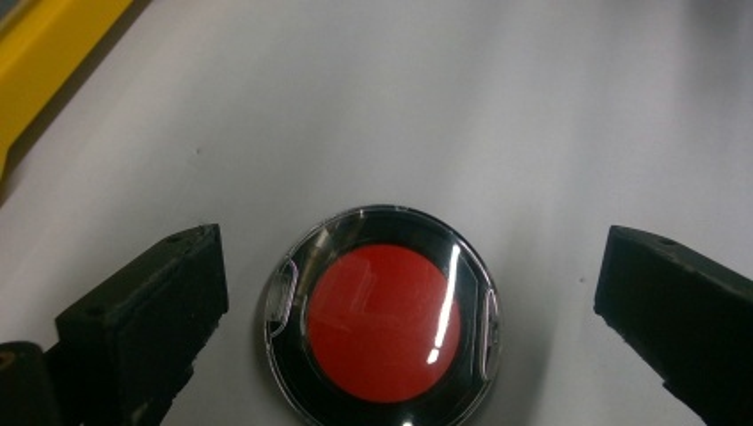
1. Find the true width of the round red disc.
around 4.1 cm
2. Distance, the yellow organiser box near (54, 31) to the round red disc near (382, 327)?
around 12.9 cm
